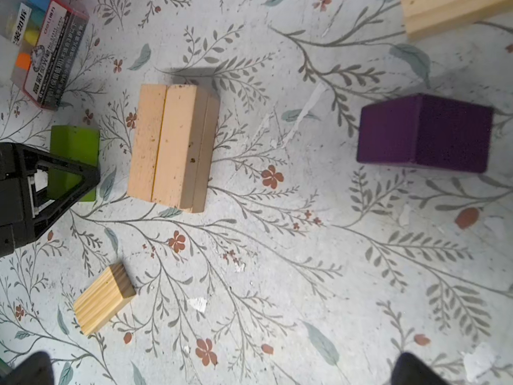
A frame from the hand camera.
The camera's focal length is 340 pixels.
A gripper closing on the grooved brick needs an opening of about 1.3 in.
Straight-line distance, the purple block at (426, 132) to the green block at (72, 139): 10.2 in.
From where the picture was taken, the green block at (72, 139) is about 11.4 in away.
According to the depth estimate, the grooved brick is 10.8 in from the camera.
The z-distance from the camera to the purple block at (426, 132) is 5.8 in.
